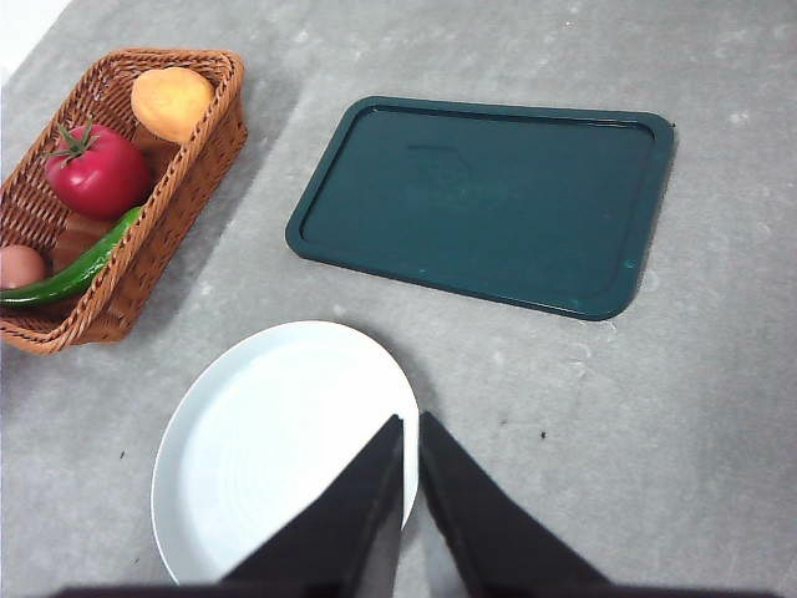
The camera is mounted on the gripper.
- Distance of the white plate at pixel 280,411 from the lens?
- 38.0 cm
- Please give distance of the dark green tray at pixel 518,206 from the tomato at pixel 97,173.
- 34.8 cm
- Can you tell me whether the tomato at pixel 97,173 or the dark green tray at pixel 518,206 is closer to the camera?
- the dark green tray
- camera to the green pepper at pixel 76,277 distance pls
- 45.3 cm
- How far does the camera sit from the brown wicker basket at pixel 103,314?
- 42.3 cm
